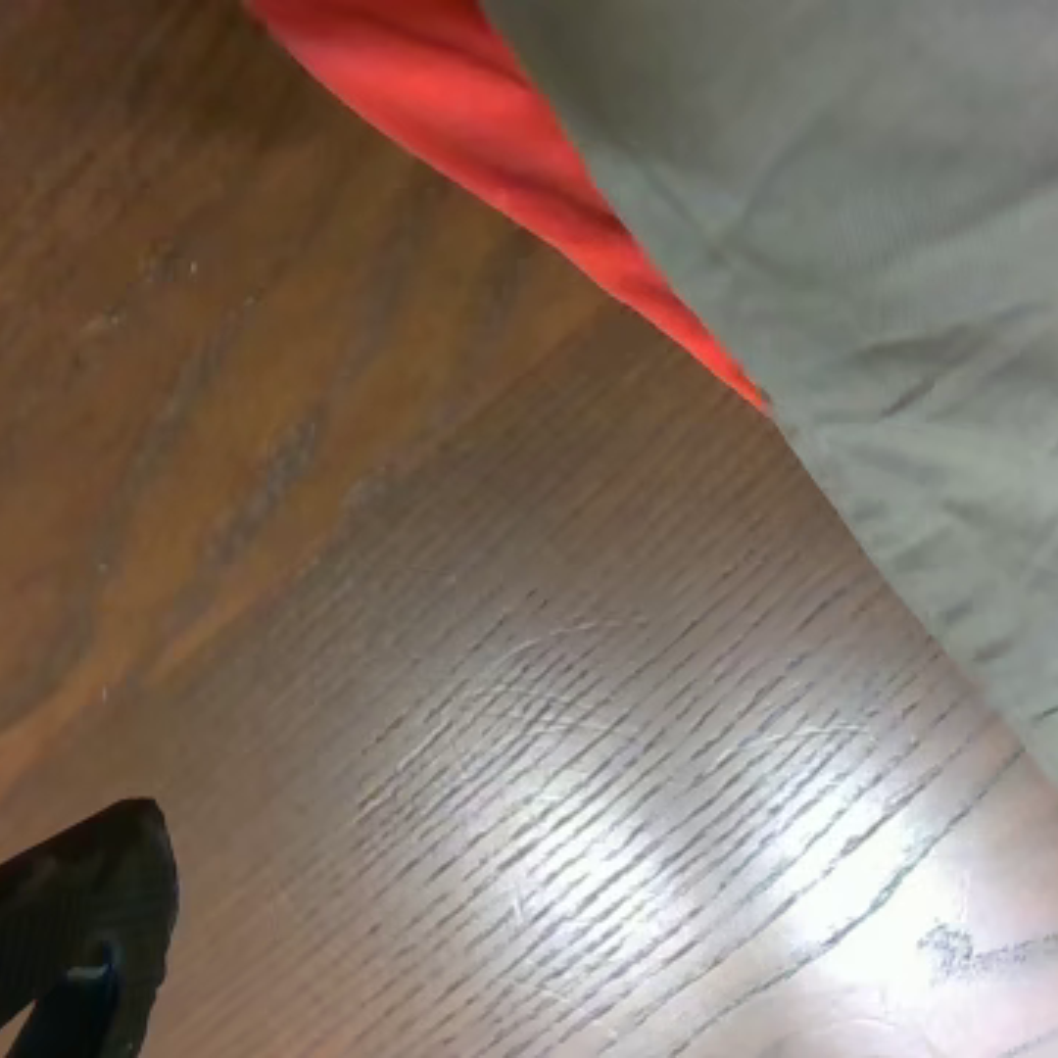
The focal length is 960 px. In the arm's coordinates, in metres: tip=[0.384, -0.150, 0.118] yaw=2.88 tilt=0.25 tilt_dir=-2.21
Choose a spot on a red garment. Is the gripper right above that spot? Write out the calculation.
Red garment: at (412, 57)
Spot straight below the gripper: (586, 571)
Offset right in the image ≈ -0.034 m
Offset up in the image ≈ 0.106 m
Image right, in the arm's axes = (cos(yaw), sin(yaw)) = (cos(2.88), sin(2.88)) = (-0.966, 0.259)
Image up, in the arm's axes = (-sin(yaw), cos(yaw)) = (-0.259, -0.966)
Move = offset right × image right + offset up × image up = -0.034 × (-0.966, 0.259) + 0.106 × (-0.259, -0.966) = (0.005, -0.111) m
New position = tip + move = (0.384, -0.150) + (0.005, -0.111) = (0.389, -0.261) m
Distance to move = √(0.005² + (-0.111)²) = 0.111 m
Lined up (within 0.02 m)? 0.111 ≥ 0.02, so no
